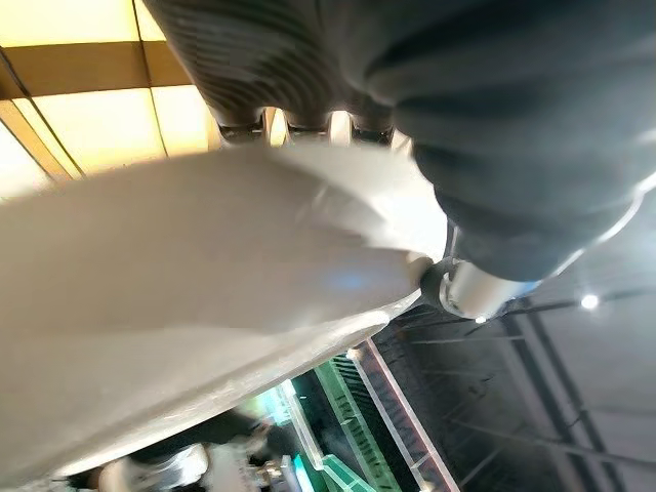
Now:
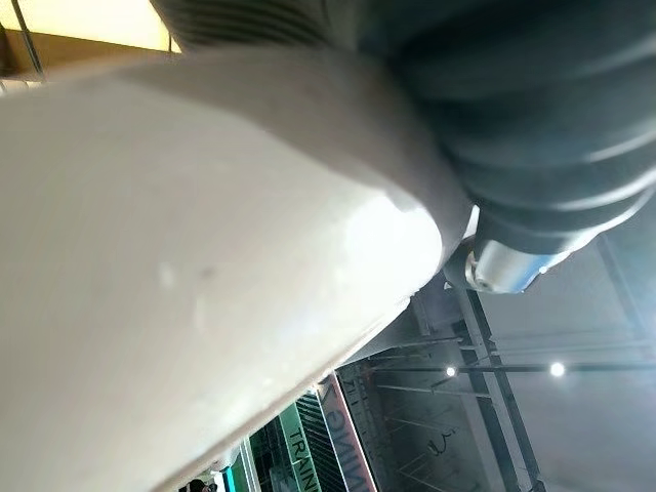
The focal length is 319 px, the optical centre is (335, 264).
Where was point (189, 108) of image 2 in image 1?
moved
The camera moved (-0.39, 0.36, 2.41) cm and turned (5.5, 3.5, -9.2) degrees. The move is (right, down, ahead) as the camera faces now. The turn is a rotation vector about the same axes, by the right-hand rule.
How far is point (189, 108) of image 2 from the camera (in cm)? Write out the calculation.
In image 1: it moved, so can't triangulate
Depth ≈ 6.3 cm
